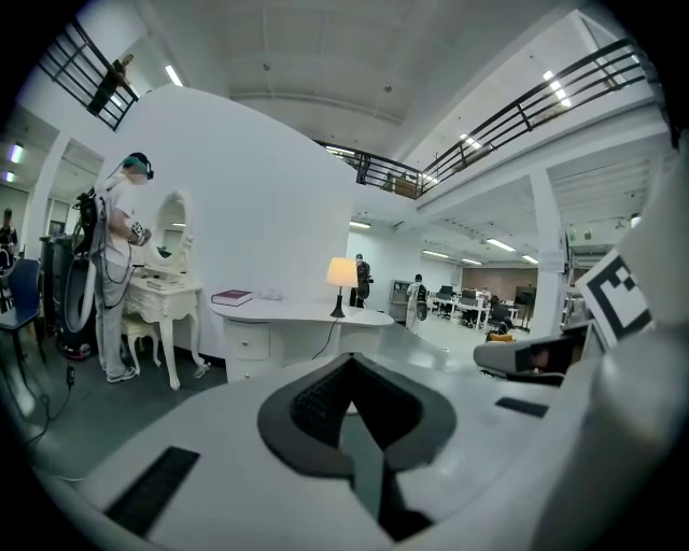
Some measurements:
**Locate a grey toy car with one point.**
There isn't a grey toy car in this view.

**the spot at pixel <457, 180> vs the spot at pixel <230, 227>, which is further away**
Farther: the spot at pixel <457, 180>

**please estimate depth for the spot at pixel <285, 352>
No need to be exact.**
About 1.4 m.

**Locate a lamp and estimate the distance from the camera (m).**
<342, 271>, 1.0 m

